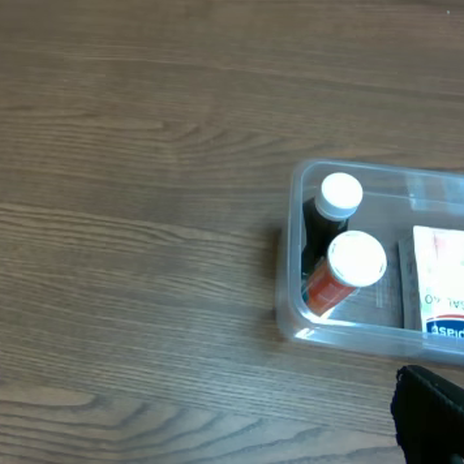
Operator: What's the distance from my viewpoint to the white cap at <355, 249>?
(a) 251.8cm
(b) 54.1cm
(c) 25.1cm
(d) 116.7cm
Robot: c
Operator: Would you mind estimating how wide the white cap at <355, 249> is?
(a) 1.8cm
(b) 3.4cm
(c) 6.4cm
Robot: b
